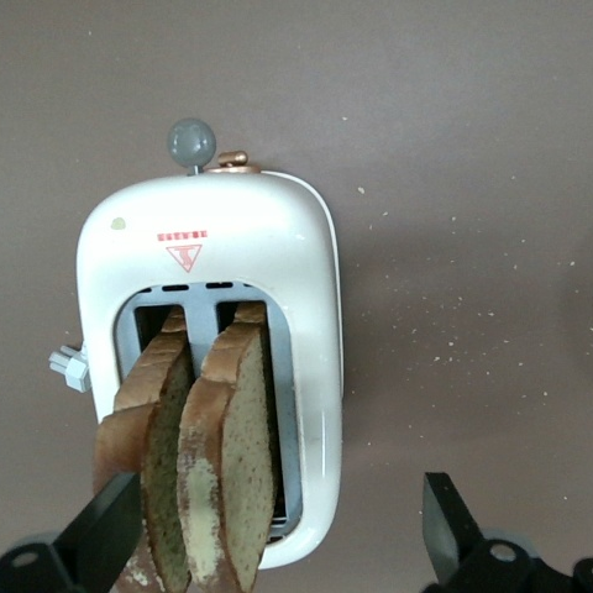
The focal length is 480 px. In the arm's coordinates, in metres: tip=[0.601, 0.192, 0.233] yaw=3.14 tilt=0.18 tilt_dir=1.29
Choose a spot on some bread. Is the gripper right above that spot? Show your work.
Bread: at (226, 463)
Going straight down, the gripper lands at: (301, 384)
Error right in the image ≈ -0.024 m
Error up in the image ≈ -0.003 m
Image right, in the arm's axes = (cos(yaw), sin(yaw)) = (cos(3.14), sin(3.14)) = (-1.000, 0.002)
Image up, in the arm's axes = (-sin(yaw), cos(yaw)) = (-0.002, -1.000)
Move = error right · image right + error up · image up = -0.024 · (-1.000, 0.002) + (-0.003) · (-0.002, -1.000) = (0.024, 0.003) m
New position = tip + move = (0.601, 0.192) + (0.024, 0.003) = (0.625, 0.195) m
Distance to move = √(0.024² + 0.003²) = 0.024 m
Lined up (within 0.02 m)? 0.024 ≥ 0.02, so no
